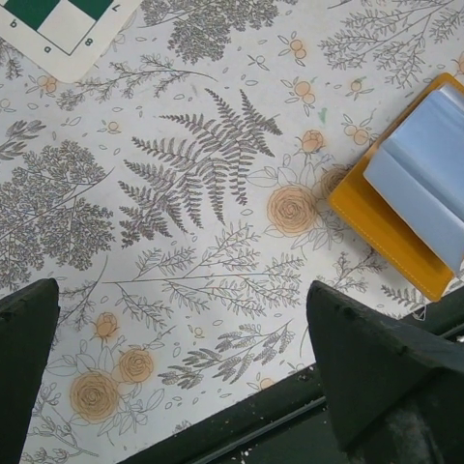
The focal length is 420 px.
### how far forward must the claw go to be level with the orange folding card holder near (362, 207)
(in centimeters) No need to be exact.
12 cm

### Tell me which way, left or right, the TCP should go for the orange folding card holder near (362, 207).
Right

